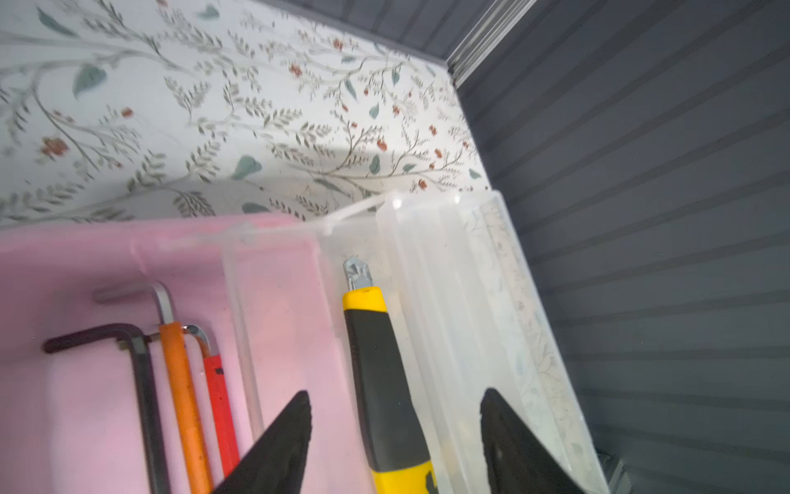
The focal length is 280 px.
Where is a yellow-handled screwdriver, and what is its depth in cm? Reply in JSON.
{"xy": [393, 439], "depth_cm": 16.4}
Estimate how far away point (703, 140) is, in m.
0.34
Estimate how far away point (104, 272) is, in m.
0.17
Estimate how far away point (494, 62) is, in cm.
53.1
